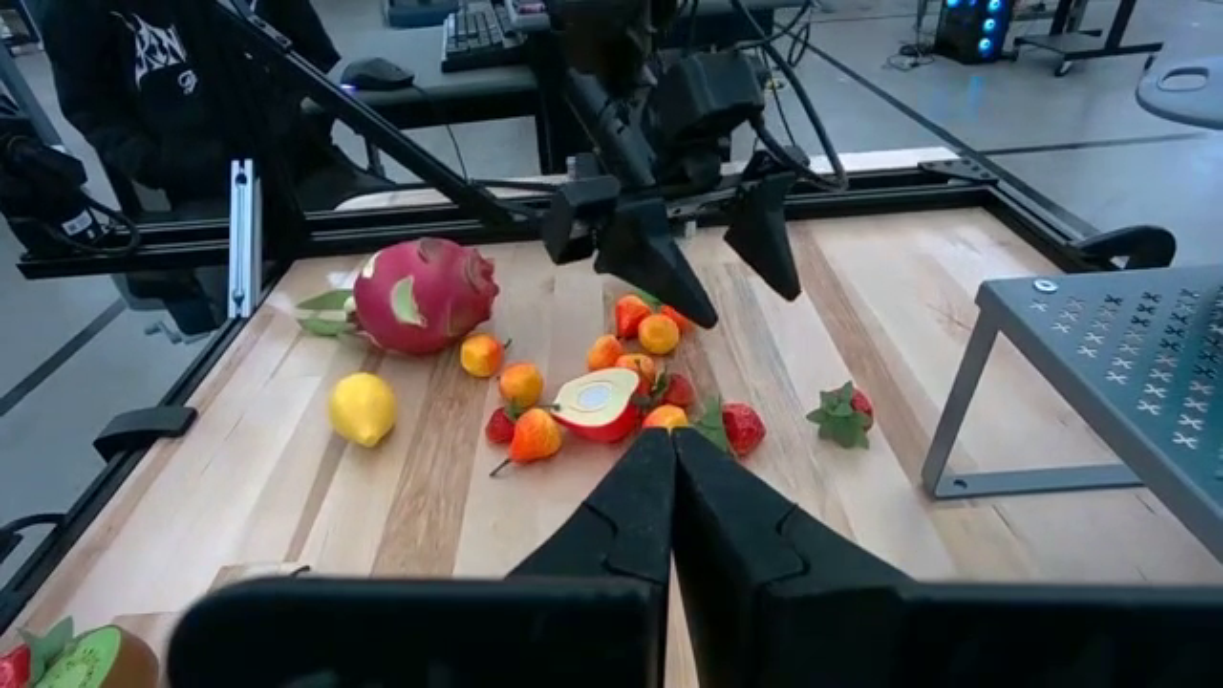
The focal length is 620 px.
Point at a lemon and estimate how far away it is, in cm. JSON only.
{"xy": [364, 398], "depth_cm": 40.3}
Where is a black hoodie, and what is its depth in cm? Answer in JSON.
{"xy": [134, 104], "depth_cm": 105.7}
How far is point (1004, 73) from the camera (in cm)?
406.3
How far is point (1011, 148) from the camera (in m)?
3.060
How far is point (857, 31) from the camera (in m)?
5.163
